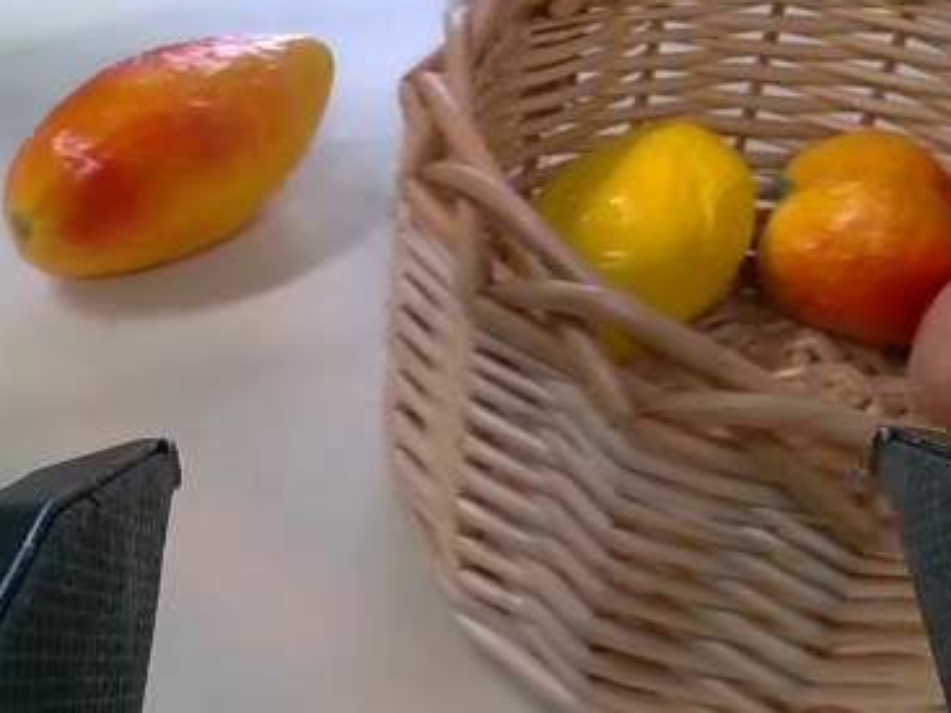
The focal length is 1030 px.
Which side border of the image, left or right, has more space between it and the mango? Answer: Right.
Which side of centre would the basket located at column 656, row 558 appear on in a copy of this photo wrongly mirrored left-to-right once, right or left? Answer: Left.
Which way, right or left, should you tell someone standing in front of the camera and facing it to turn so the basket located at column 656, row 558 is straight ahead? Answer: Left.
